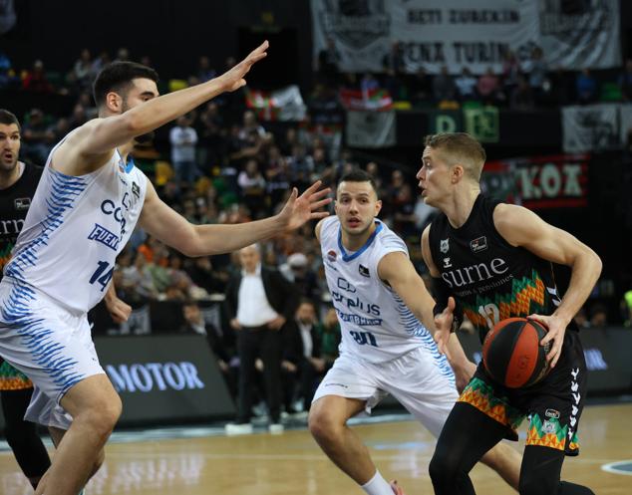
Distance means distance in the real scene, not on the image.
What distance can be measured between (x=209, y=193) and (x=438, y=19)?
12.4 metres

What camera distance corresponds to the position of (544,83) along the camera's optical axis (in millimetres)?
30297

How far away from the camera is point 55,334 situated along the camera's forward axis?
5605mm

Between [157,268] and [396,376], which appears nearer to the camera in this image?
[396,376]

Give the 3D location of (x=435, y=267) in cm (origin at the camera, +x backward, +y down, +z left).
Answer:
(-625, 10, -63)

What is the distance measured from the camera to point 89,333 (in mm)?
5918

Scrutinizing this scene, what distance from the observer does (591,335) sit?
1800 cm

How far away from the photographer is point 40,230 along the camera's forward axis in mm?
5770

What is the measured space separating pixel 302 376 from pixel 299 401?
0.58 metres

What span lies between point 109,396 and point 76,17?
71.8ft

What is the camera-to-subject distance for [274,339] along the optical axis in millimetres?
13953

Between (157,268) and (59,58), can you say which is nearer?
(157,268)

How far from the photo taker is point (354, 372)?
761cm

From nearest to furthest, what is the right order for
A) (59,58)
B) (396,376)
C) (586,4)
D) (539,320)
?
(539,320) → (396,376) → (59,58) → (586,4)

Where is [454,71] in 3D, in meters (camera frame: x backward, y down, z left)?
(-30.84, -4.58, -3.58)

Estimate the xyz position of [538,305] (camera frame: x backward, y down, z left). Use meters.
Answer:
(-5.96, 0.29, -1.12)

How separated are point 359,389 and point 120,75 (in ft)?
8.78

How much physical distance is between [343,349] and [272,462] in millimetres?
2809

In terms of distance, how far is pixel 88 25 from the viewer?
1036 inches

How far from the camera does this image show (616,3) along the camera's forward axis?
32.2m

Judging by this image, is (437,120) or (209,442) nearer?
(209,442)

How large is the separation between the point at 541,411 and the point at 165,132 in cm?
1908

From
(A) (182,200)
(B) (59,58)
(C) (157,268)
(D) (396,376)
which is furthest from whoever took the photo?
(B) (59,58)
